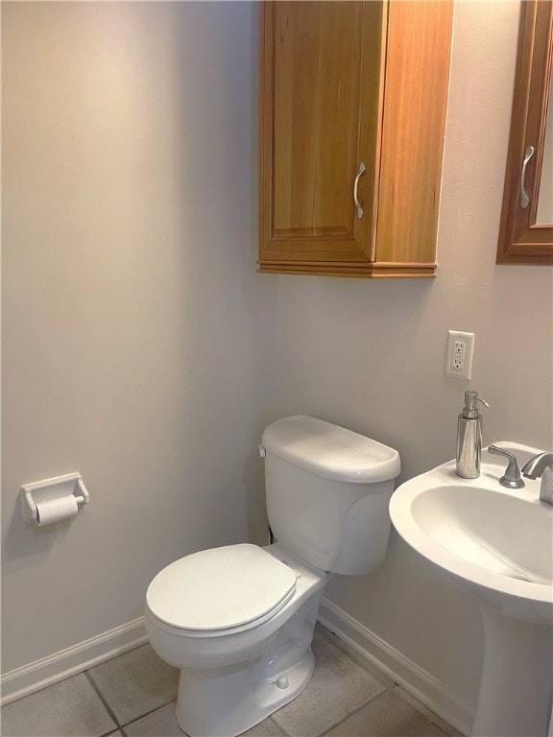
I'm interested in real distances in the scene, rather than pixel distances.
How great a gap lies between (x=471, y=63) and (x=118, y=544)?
5.59ft

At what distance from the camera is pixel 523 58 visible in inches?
45.8

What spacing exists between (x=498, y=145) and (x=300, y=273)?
585 mm

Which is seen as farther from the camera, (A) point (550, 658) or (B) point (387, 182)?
(B) point (387, 182)

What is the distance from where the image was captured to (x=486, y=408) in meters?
1.35

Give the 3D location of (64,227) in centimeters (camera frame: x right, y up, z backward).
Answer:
(-59, 39, -147)

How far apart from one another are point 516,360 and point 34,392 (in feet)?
4.22

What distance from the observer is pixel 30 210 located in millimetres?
1413

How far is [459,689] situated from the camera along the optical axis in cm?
150

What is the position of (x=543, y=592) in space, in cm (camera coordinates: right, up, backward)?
(44, -37, -87)

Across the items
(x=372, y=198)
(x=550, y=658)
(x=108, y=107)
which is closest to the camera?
(x=550, y=658)

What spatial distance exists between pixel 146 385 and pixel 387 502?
83cm

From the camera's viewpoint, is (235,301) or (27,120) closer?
(27,120)

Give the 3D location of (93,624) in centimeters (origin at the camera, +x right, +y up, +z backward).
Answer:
(-60, -84, -175)

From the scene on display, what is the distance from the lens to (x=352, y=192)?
1309 mm

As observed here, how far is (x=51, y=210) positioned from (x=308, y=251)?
710 mm

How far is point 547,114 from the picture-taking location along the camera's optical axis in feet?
3.78

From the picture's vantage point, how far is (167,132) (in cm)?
160

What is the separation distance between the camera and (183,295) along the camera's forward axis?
1.73 metres

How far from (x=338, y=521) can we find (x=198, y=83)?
54.4 inches

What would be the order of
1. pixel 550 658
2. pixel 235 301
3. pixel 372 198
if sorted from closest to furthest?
pixel 550 658 < pixel 372 198 < pixel 235 301

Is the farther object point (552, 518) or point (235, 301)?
point (235, 301)

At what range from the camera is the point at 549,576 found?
1.11m
